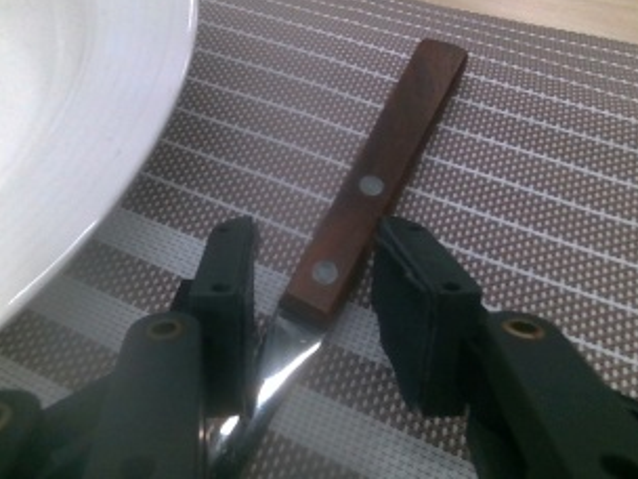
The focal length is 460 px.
[request] The striped placemat seen at (555, 190) is how far from the white plate seen at (7, 74)?
1) 16.2 centimetres
2) 33.9 centimetres
3) 70.9 centimetres
4) 7.7 centimetres
[reply] 1
[request] Does the brown wooden handle stretch wider than 2.5 centimetres?
1) Yes
2) No
[reply] 2
[request] Let me know the depth of the brown wooden handle.
1) 2.6 centimetres
2) 1.3 centimetres
3) 5.2 centimetres
4) 10.5 centimetres
[reply] 4
